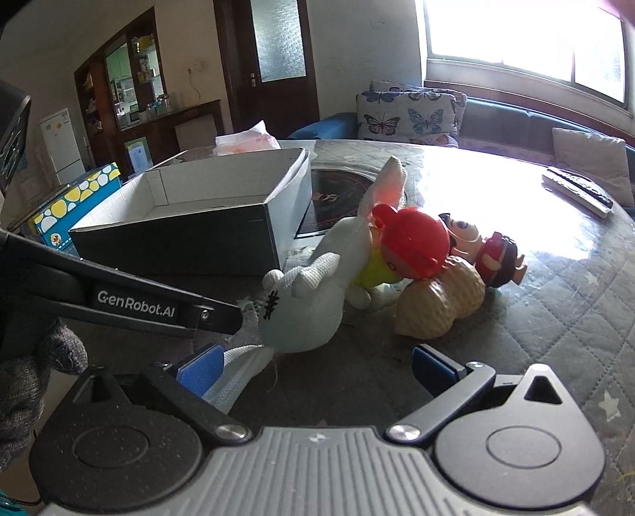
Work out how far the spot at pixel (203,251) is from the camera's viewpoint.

25.6 cm.

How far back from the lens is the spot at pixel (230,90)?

208.3 cm.

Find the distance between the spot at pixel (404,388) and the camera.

The depth is 16.9 cm.

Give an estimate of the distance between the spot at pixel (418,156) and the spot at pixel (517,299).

Approximately 42.2 cm.

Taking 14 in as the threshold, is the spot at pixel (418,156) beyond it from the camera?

Yes

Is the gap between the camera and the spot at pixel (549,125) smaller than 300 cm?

Yes

